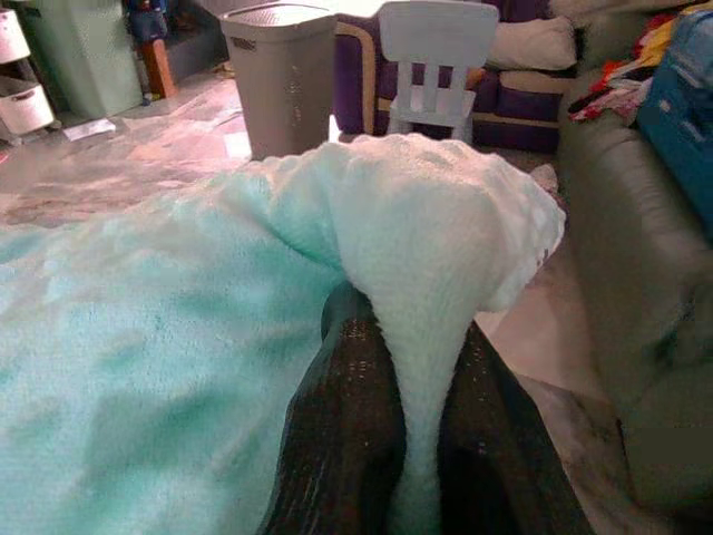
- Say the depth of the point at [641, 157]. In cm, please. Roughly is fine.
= 99
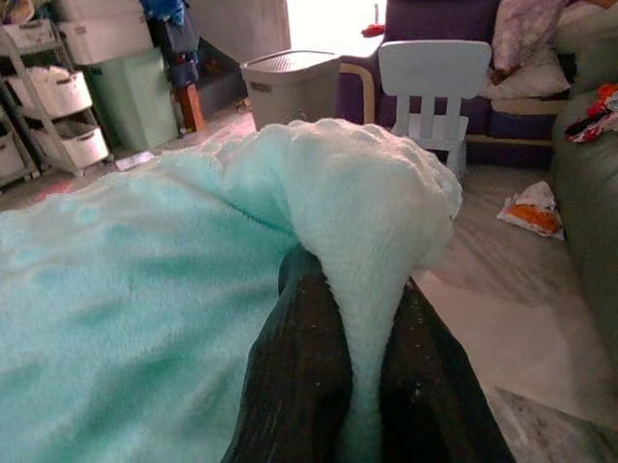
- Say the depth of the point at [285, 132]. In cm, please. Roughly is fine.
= 11
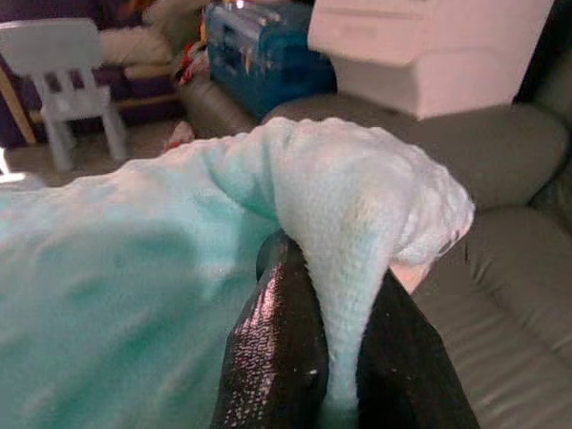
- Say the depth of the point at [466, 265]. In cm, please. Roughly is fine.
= 67
